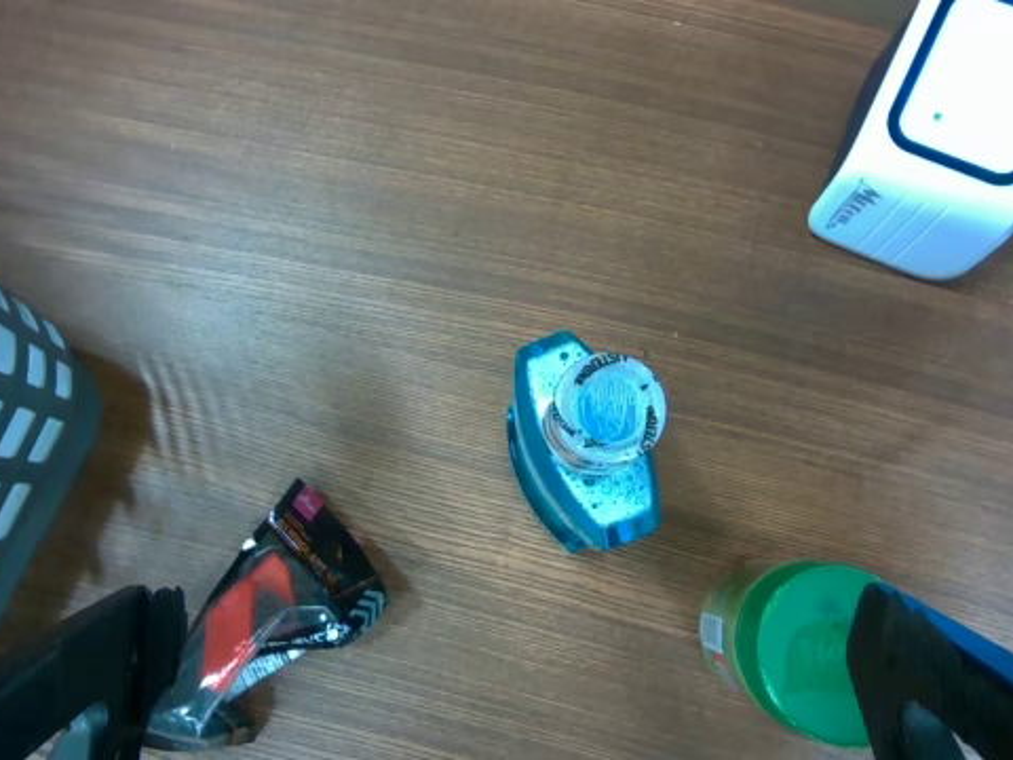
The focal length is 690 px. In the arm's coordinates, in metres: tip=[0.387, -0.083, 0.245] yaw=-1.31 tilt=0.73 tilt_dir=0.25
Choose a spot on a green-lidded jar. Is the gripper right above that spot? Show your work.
Green-lidded jar: pixel (777, 613)
Spot straight below the gripper: (502, 588)
Offset right in the picture ~ 0.105 m
Offset up in the picture ~ -0.006 m
Picture right, in the arm's axes = (cos(yaw), sin(yaw)) = (cos(-1.31), sin(-1.31)) = (0.258, -0.966)
Picture up, in the arm's axes = (-sin(yaw), cos(yaw)) = (0.966, 0.258)
Move = offset right * picture right + offset up * picture up = 0.105 * (0.258, -0.966) + (-0.006) * (0.966, 0.258) = (0.021, -0.103) m
Goal = tip + move = (0.387, -0.083) + (0.021, -0.103) = (0.408, -0.186) m
Distance to move = sqrt(0.021**2 + (-0.103)**2) = 0.105 m
Lined up (within 0.02 m)? 0.105 >= 0.02, so no
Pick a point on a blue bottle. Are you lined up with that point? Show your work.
Blue bottle: pixel (589, 404)
Spot straight below the gripper: (502, 588)
Offset right in the picture ~ 0.023 m
Offset up in the picture ~ 0.052 m
Picture right, in the arm's axes = (cos(yaw), sin(yaw)) = (cos(-1.31), sin(-1.31)) = (0.258, -0.966)
Picture up, in the arm's axes = (-sin(yaw), cos(yaw)) = (0.966, 0.258)
Move = offset right * picture right + offset up * picture up = 0.023 * (0.258, -0.966) + 0.052 * (0.966, 0.258) = (0.056, -0.009) m
Goal = tip + move = (0.387, -0.083) + (0.056, -0.009) = (0.443, -0.092) m
Distance to move = sqrt(0.056**2 + (-0.009)**2) = 0.057 m
Lined up (within 0.02 m)? 0.057 >= 0.02, so no
